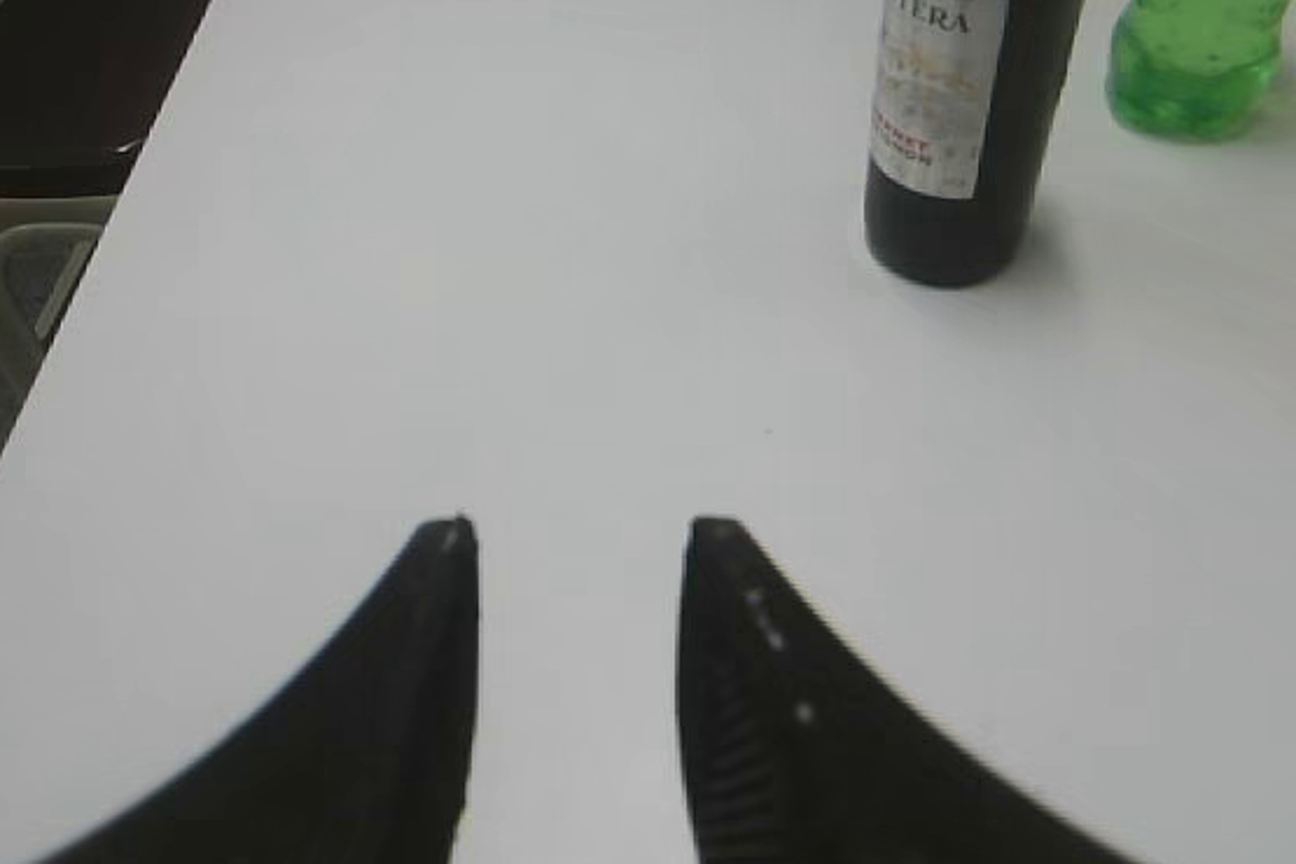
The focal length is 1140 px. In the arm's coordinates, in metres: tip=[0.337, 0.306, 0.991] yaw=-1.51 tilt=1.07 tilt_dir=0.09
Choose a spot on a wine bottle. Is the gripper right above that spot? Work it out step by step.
Wine bottle: pixel (974, 33)
Spot straight below the gripper: below the image
Error right in the image ≈ 0.125 m
Error up in the image ≈ 0.255 m
Image right, in the arm's axes = (cos(yaw), sin(yaw)) = (cos(-1.51), sin(-1.51)) = (0.061, -0.998)
Image up, in the arm's axes = (-sin(yaw), cos(yaw)) = (0.998, 0.061)
Move = error right · image right + error up · image up = 0.125 · (0.061, -0.998) + 0.255 · (0.998, 0.061) = (0.262, -0.109) m
Goal = tip + move = (0.337, 0.306) + (0.262, -0.109) = (0.599, 0.197) m
Length of the move = √(0.262² + (-0.109)²) = 0.284 m
Lined up (within 0.02 m)? 0.284 ≥ 0.02, so no
